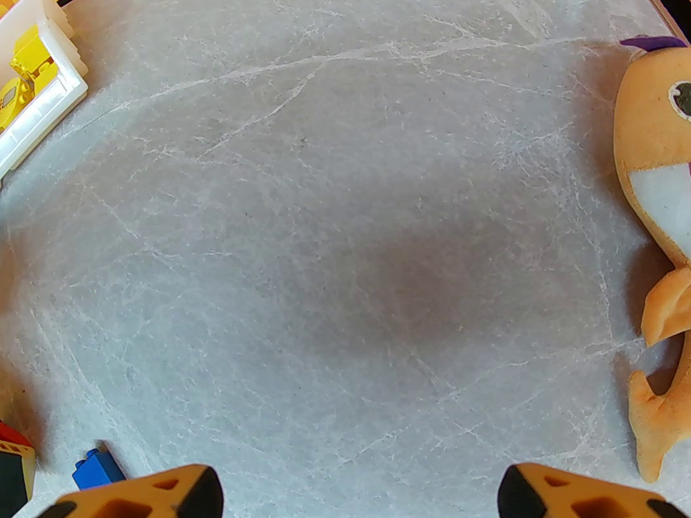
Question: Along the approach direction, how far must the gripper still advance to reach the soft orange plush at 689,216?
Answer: About 3.4 inches, forward only.

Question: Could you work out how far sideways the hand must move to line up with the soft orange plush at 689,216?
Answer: I'd say 6.1 inches to the right.

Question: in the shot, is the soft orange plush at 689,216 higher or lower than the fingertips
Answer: In the shot, the soft orange plush at 689,216 appears higher than the fingertips.

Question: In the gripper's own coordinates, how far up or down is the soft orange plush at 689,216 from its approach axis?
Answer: I'd say 1.3 inches up.

